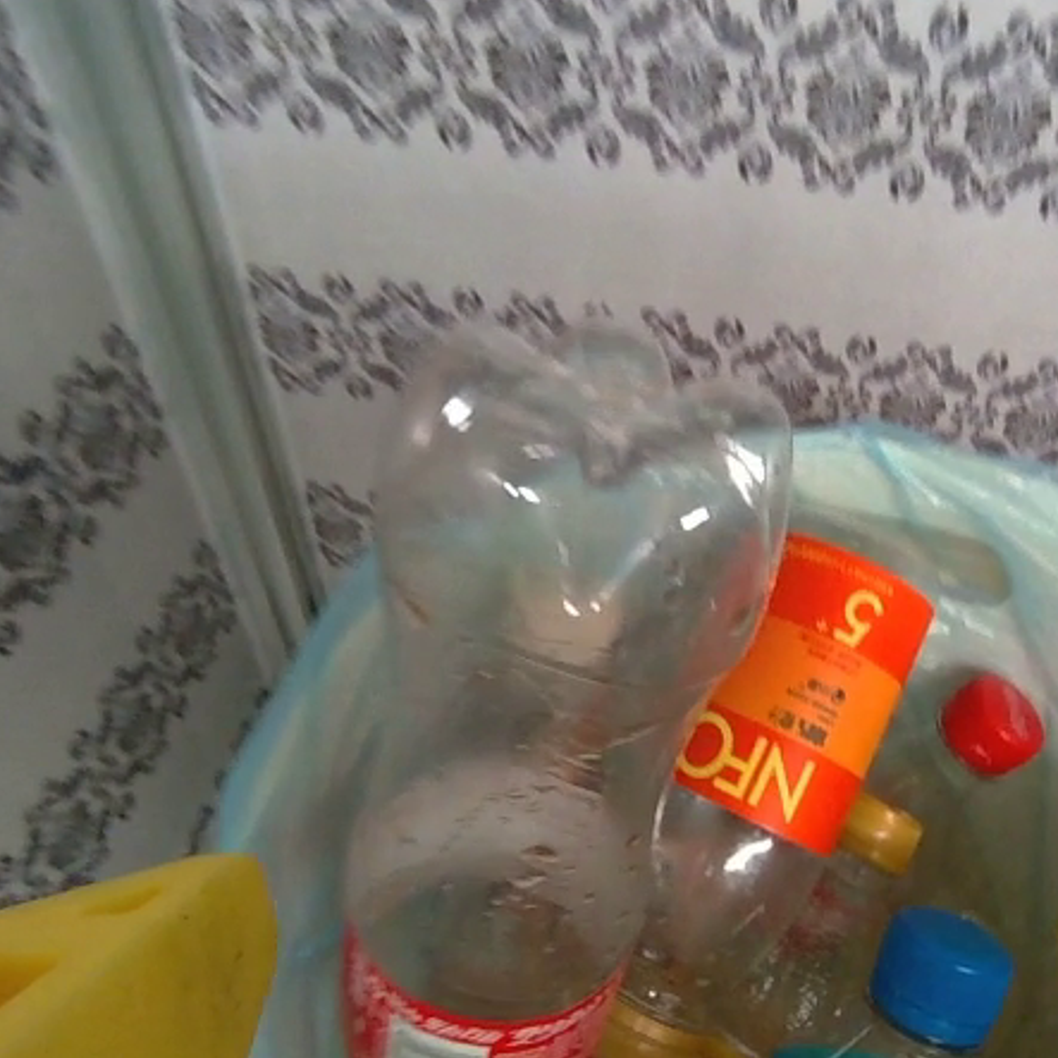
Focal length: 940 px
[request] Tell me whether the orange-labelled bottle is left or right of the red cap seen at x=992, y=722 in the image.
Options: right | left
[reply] left
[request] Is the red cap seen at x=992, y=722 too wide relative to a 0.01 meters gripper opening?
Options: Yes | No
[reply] Yes
